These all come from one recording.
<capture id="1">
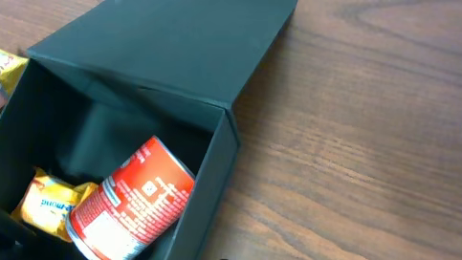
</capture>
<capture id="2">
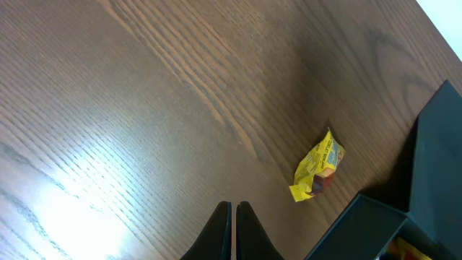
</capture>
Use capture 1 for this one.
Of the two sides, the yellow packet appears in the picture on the left.
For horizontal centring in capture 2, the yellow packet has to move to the left.
